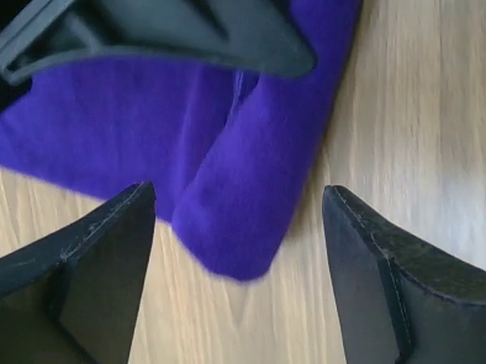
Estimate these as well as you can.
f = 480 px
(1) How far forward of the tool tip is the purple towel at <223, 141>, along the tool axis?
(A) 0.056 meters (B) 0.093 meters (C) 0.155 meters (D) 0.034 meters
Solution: A
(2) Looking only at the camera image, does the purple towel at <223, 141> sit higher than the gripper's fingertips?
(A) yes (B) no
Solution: A
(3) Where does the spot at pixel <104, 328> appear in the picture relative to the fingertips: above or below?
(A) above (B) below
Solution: B
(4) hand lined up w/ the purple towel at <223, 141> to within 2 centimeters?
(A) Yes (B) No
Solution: B
